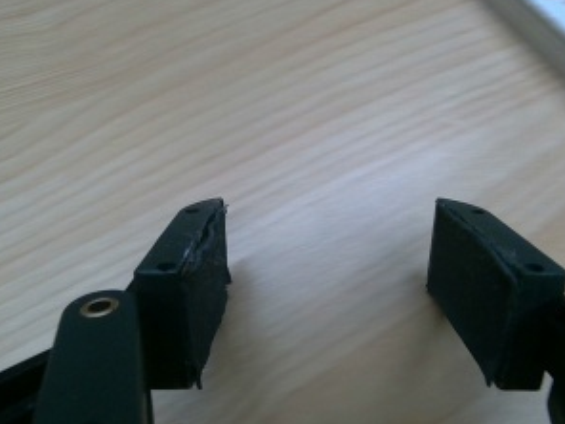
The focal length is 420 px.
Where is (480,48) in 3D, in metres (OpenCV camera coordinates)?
(0.074, -0.061, 0.152)

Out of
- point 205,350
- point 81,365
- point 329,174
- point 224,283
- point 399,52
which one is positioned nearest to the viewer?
point 81,365

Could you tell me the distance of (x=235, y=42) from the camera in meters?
0.160

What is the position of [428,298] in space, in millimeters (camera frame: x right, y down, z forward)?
(37, 22, 106)

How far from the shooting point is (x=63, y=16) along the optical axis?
0.174 m

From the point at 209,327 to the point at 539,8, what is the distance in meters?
0.170

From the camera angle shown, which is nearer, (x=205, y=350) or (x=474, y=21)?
(x=205, y=350)

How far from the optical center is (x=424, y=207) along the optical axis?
119mm

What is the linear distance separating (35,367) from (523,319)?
0.251 ft

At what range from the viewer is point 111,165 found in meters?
0.132

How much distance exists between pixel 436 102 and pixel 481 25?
4.7 cm

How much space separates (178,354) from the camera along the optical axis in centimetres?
7.1

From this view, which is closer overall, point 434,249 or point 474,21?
point 434,249

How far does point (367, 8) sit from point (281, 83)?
0.178 ft

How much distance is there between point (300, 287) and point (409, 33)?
0.363 feet

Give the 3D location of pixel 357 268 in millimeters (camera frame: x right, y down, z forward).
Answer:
(20, 15, 111)

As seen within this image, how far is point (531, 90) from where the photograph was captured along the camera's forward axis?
5.52 inches

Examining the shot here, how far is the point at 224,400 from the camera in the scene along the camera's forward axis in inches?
3.79

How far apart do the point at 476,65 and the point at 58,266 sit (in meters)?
0.152

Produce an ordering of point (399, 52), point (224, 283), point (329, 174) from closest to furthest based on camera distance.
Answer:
point (224, 283) → point (329, 174) → point (399, 52)

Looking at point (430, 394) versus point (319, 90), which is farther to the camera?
point (319, 90)

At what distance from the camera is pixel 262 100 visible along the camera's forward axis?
14.4cm

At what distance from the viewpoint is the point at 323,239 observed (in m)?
0.116
